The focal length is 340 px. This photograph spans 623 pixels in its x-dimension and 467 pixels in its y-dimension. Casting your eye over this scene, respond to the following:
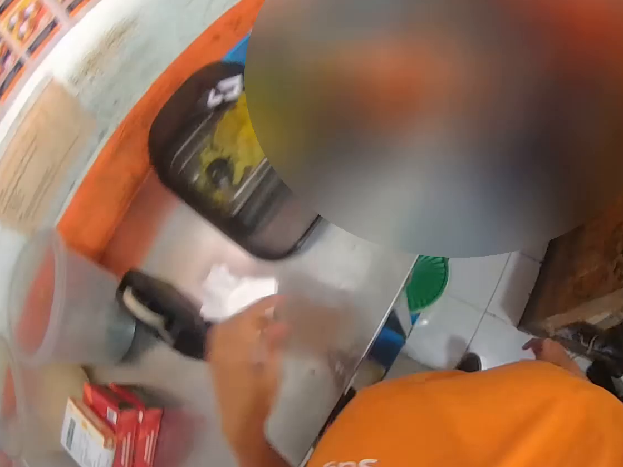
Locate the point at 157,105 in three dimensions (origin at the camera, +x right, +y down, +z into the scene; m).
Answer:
(-0.378, -0.295, 0.714)

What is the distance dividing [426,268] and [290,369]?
58.4cm

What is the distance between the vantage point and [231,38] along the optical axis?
781mm

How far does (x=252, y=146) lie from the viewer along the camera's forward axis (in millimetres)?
670

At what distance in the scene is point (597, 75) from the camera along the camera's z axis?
56.9cm

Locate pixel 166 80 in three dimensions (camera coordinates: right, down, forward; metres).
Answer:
(-0.358, -0.351, 0.698)

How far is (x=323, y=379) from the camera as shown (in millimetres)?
503

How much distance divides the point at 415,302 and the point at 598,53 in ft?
2.896

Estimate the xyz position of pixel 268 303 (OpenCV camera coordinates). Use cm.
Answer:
(-4.3, 6.8, 32.8)

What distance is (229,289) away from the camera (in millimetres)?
572

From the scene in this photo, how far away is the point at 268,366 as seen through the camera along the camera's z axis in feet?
0.972

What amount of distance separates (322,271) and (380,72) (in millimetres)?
417

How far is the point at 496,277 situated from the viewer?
1197mm

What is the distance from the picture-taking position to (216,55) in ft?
2.555

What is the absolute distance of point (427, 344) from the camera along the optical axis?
1.196 m
